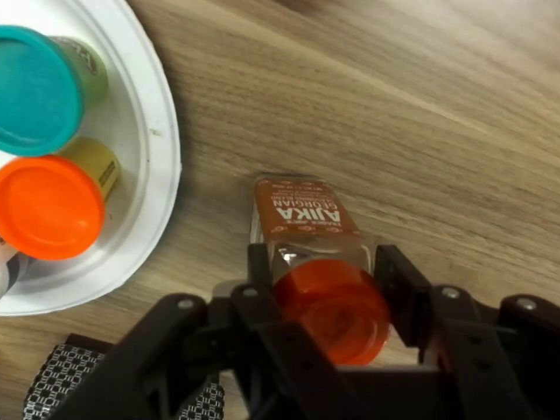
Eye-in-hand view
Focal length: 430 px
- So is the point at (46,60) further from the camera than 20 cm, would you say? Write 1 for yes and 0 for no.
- 0
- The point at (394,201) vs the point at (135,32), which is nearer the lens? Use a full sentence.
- Looking at the point at (394,201) and the point at (135,32), what sits nearer the lens is the point at (135,32).
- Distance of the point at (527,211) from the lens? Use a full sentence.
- The point at (527,211) has a depth from the camera of 26.2 cm.
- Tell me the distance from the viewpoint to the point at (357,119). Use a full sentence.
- Relative to the camera, the point at (357,119) sits at a depth of 23.2 cm.
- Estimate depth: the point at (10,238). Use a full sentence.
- The point at (10,238) appears at a camera distance of 18.7 cm.
